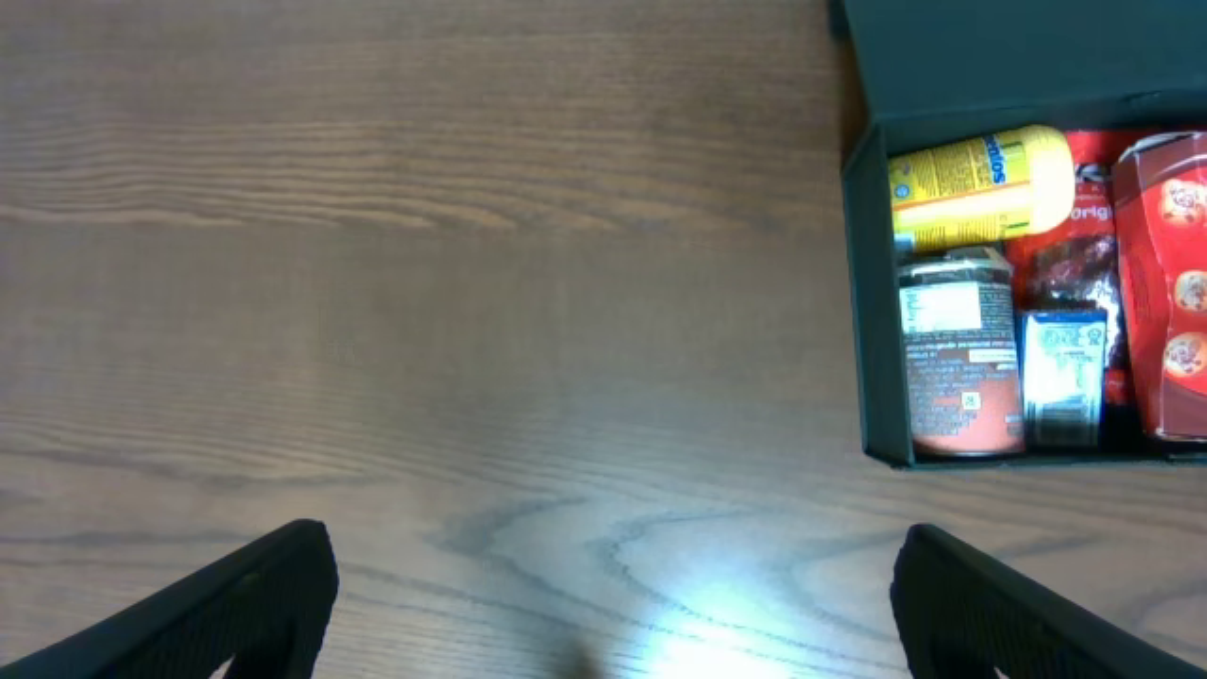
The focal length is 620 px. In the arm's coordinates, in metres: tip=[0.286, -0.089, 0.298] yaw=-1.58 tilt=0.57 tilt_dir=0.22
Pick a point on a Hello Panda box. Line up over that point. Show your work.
Hello Panda box: at (1158, 180)
Spot straight below the gripper: (672, 436)
Gap right in the picture ~ 0.236 m
Gap up in the picture ~ 0.131 m
Picture right, in the arm's axes = (cos(yaw), sin(yaw)) = (cos(-1.58), sin(-1.58)) = (-0.009, -1.000)
Picture up, in the arm's axes = (-sin(yaw), cos(yaw)) = (1.000, -0.009)
Move = gap right * picture right + gap up * picture up = 0.236 * (-0.009, -1.000) + 0.131 * (1.000, -0.009) = (0.129, -0.237) m
New position = tip + move = (0.286, -0.089) + (0.129, -0.237) = (0.415, -0.326) m
Distance to move = sqrt(0.129**2 + (-0.237)**2) = 0.270 m
Lined up already (within 0.02 m)? 0.270 >= 0.02, so no
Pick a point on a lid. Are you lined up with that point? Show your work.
Lid: at (957, 55)
Spot straight below the gripper: (672, 436)
Gap right in the picture ~ 0.154 m
Gap up in the picture ~ 0.206 m
Picture right, in the arm's axes = (cos(yaw), sin(yaw)) = (cos(-1.58), sin(-1.58)) = (-0.009, -1.000)
Picture up, in the arm's axes = (-sin(yaw), cos(yaw)) = (1.000, -0.009)
Move = gap right * picture right + gap up * picture up = 0.154 * (-0.009, -1.000) + 0.206 * (1.000, -0.009) = (0.205, -0.156) m
New position = tip + move = (0.286, -0.089) + (0.205, -0.156) = (0.491, -0.245) m
Distance to move = sqrt(0.205**2 + (-0.156)**2) = 0.258 m
Lined up (within 0.02 m)? 0.258 >= 0.02, so no
